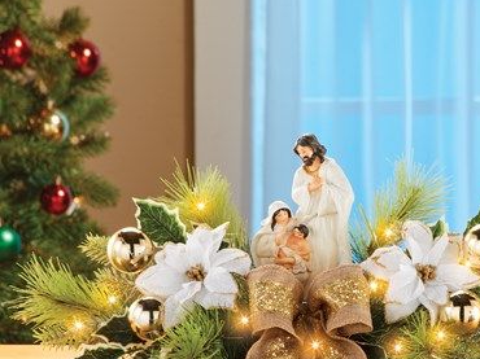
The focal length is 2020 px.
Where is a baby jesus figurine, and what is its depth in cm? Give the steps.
Pixel: (295, 252)
Opposite edges: (293, 227), (300, 279)
Span in pixels = √((300 - 293)² + (279 - 227)²) = 52 px
True span ≈ 5.6 cm
Distance from the camera = focal length × true span / span in pixels = 2020 × 5.6 / 52 = 217.5 cm
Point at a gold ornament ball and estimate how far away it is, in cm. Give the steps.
Pixel: (130, 250)
Opposite edges: (107, 250), (153, 249)
Span in pixels = √((153 - 107)² + (250 - 249)²) = 46 px
True span ≈ 5.0 cm
Distance from the camera = focal length × true span / span in pixels = 2020 × 5.0 / 46 = 219.6 cm
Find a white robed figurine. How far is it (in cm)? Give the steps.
Pixel: (322, 204)
Opposite edges: (310, 135), (334, 266)
Span in pixels = √((334 - 310)² + (266 - 135)²) = 133 px
True span ≈ 14.3 cm
Distance from the camera = focal length × true span / span in pixels = 2020 × 14.3 / 133 = 217.2 cm
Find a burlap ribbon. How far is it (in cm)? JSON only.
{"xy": [308, 331], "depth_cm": 212.6}
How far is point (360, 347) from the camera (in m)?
2.11
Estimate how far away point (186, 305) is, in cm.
211.4
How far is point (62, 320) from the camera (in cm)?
220.6
